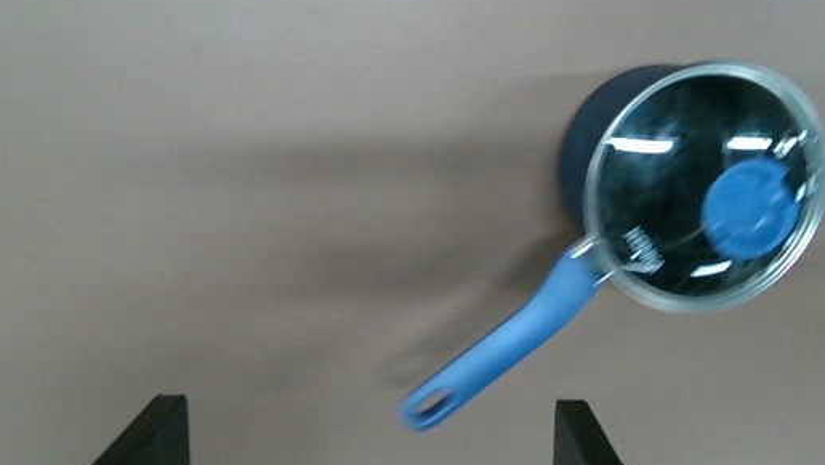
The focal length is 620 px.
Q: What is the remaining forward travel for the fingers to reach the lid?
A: 0.241 metres or so.
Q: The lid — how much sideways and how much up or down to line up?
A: Just 0.201 metres right and 0.043 metres up.
